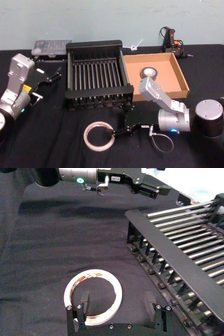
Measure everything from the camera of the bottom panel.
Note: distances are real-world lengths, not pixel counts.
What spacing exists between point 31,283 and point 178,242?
0.311 m

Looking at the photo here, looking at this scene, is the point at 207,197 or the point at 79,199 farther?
the point at 79,199

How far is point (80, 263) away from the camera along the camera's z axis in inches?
10.86

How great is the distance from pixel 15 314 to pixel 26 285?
0.049 meters

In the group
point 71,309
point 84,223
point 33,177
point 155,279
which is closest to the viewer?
point 71,309

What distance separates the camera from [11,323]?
0.638 feet

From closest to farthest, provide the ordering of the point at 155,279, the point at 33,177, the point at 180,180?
1. the point at 155,279
2. the point at 33,177
3. the point at 180,180

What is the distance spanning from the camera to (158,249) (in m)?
0.179

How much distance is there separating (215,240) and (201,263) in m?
0.100

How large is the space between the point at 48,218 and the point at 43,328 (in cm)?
31.1

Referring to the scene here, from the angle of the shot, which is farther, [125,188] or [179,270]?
[125,188]

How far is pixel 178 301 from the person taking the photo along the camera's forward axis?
19.6 centimetres

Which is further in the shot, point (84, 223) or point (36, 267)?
point (84, 223)

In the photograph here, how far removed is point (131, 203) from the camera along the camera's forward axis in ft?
1.563

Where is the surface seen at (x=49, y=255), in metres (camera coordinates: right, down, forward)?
(-0.135, 0.002, 0.291)

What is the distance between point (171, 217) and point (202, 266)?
0.119m

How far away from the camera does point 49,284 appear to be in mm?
240

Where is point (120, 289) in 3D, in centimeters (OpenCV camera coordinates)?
(1.1, 5.7, 22.3)

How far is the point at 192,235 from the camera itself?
341 millimetres

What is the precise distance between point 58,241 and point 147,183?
23.2cm

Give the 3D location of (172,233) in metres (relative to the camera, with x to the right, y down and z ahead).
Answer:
(0.146, -0.051, 0.334)

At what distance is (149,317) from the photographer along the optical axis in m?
0.202

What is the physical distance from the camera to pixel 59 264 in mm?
274
